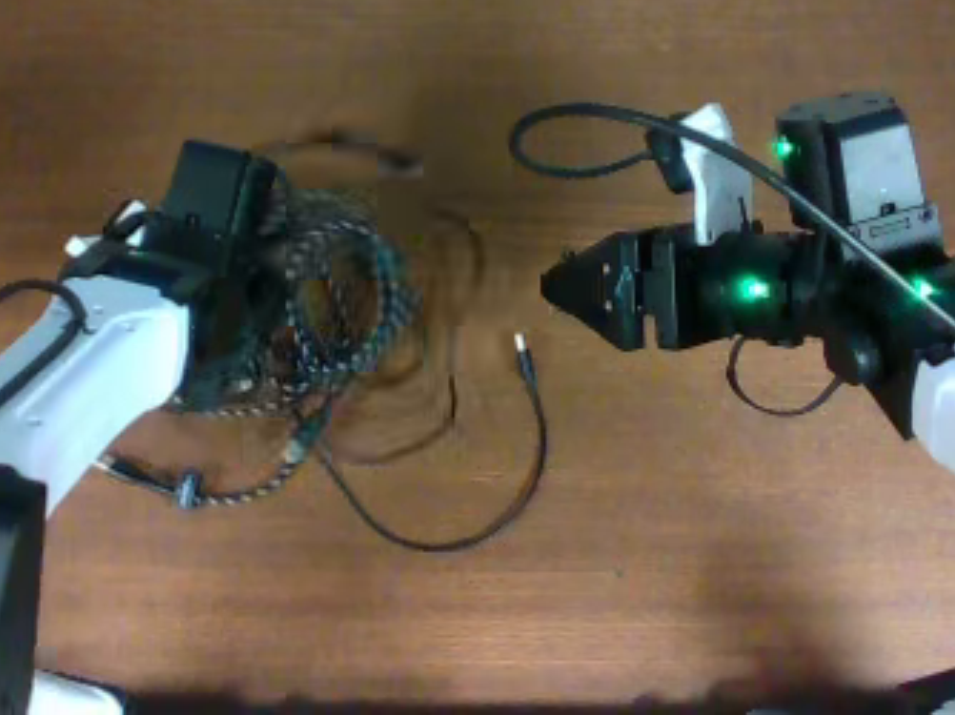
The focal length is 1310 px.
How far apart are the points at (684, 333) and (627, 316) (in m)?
0.032
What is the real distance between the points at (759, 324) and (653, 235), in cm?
7.4
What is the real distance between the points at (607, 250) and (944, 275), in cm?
18.8
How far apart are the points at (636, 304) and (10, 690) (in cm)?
37.7
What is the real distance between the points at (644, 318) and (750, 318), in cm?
5.8
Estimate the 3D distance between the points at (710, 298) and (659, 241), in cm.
4.3
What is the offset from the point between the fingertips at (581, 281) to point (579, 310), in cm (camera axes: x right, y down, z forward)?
-0.7, 1.3, -4.8
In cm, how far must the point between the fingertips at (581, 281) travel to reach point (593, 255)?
6.6
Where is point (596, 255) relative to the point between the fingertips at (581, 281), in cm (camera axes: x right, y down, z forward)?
0.0, -1.9, -6.6
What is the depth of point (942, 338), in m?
0.564
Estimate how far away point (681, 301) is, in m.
0.701
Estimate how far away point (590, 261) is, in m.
0.740
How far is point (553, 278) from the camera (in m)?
0.768
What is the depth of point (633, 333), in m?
0.714
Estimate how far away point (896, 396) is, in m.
0.591
